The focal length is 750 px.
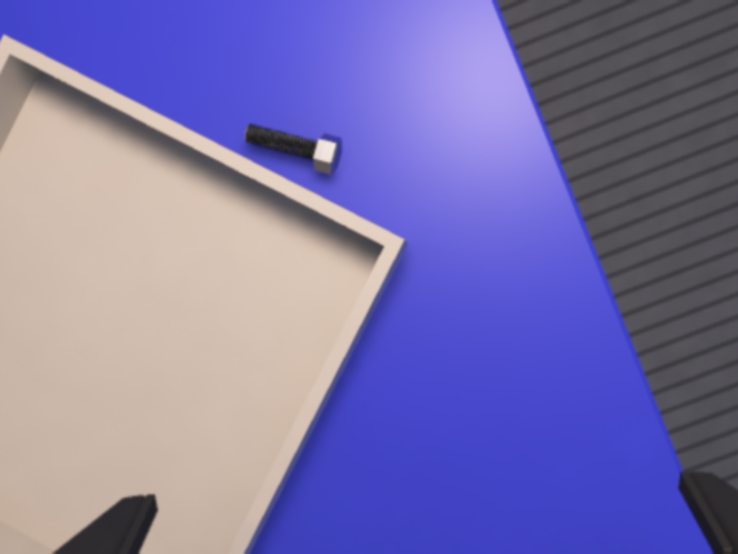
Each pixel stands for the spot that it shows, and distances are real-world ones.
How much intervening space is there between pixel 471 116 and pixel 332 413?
12.4cm

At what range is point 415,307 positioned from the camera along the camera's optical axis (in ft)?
0.933

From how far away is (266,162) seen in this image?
291mm

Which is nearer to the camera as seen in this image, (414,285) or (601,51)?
(414,285)

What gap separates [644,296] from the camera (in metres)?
0.997

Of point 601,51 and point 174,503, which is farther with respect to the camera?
point 601,51

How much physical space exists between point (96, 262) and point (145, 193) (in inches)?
1.29

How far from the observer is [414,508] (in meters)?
0.284

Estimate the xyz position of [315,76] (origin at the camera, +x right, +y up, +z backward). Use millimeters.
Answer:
(-20, 77, -289)

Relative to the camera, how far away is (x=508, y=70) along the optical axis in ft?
0.923

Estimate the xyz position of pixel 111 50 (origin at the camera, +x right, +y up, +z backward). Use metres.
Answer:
(-0.100, 0.088, -0.299)

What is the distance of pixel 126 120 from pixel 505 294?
159 mm

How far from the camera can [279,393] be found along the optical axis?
28.7 centimetres

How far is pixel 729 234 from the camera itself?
98.5cm

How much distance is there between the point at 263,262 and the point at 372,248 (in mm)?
42

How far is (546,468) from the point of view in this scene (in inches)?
10.95

